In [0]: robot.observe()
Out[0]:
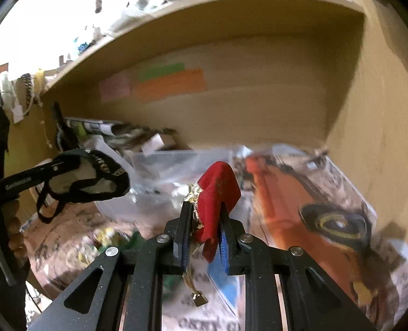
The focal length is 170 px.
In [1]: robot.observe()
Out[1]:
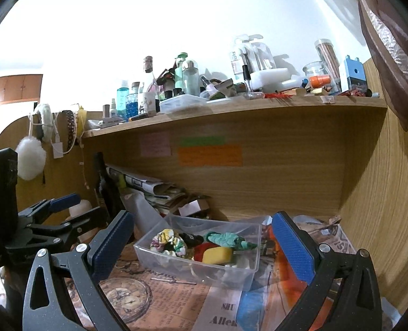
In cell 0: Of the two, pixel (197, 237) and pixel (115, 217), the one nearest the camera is pixel (197, 237).
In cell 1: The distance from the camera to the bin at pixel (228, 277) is 24.5 cm.
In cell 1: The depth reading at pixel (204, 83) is 37.2 cm.
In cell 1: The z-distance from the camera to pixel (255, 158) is 45.1 cm.
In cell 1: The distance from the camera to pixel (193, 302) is 22.7 cm.
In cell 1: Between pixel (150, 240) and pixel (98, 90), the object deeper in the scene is pixel (98, 90).
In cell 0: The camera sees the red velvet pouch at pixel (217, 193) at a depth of 11.1 cm.
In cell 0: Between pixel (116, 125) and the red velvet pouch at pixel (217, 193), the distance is 39.7 cm.
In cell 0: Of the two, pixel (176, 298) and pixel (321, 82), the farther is pixel (321, 82).
